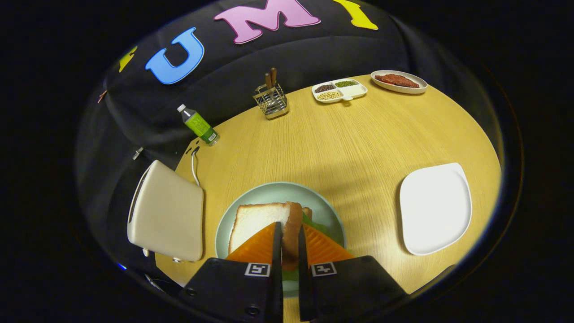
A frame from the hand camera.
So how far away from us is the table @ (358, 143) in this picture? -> Around 24.8 centimetres.
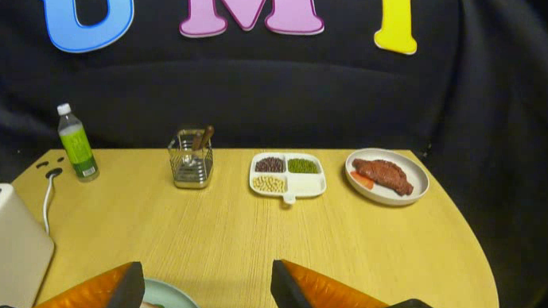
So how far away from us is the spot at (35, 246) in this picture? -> Around 24.5 centimetres.
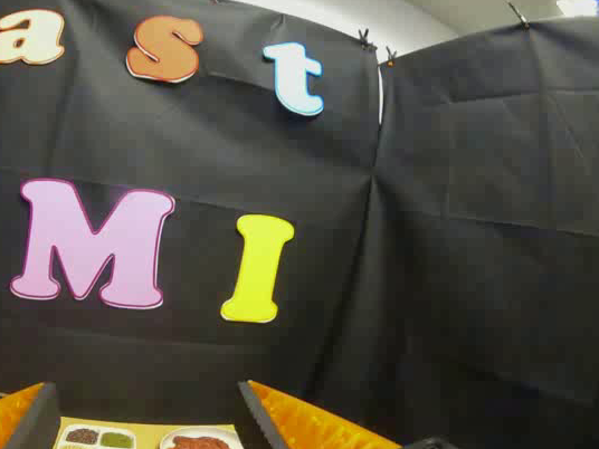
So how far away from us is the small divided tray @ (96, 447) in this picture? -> Around 49.2 centimetres.
